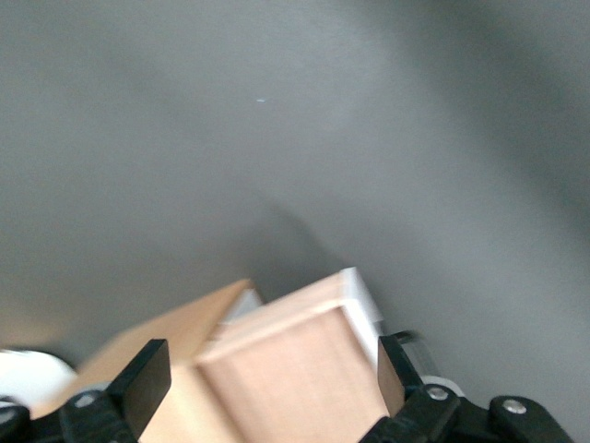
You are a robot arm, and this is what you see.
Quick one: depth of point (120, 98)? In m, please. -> Approximately 0.505 metres.
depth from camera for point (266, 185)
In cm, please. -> Approximately 49.7 centimetres.
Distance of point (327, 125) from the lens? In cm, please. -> Approximately 46.2 centimetres.
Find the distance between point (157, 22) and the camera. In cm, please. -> Approximately 46.9 centimetres.
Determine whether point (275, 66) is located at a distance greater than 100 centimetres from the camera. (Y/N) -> N.
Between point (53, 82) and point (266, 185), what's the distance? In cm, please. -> Approximately 35.1 centimetres.
